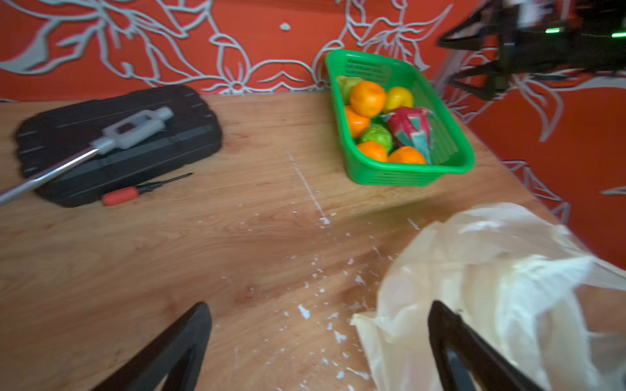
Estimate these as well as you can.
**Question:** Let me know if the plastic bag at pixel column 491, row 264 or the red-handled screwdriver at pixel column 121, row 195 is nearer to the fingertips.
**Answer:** the plastic bag

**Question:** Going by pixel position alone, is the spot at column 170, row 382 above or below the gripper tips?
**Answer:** below

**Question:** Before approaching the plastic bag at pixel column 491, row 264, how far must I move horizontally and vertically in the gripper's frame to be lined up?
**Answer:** 6.4 inches right and 2.5 inches down

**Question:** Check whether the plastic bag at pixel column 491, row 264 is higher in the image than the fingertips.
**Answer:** yes

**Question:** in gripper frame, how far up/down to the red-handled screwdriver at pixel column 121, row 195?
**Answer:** 2.7 inches down

